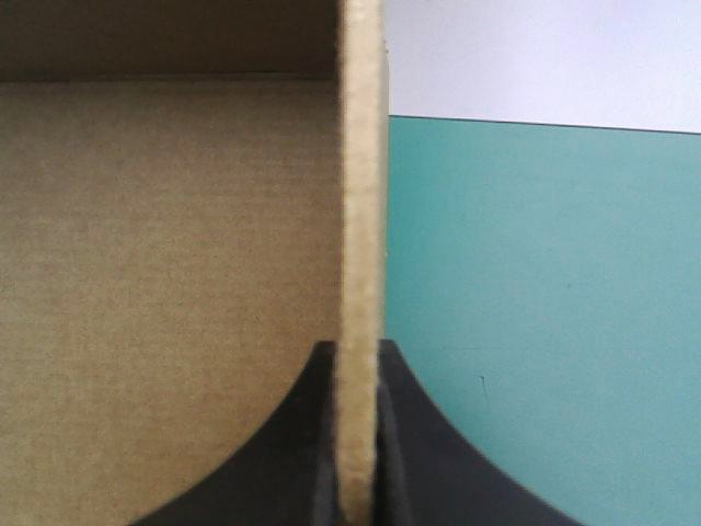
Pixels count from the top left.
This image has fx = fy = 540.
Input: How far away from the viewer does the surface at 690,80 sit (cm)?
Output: About 42.8 centimetres.
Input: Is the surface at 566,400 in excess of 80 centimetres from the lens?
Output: Nope.
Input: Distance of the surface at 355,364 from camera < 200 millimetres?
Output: Yep.
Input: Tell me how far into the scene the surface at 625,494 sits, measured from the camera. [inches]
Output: About 12.1 inches.
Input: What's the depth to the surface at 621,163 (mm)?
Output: About 405 millimetres.
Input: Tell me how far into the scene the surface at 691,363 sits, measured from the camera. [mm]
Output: About 332 millimetres.
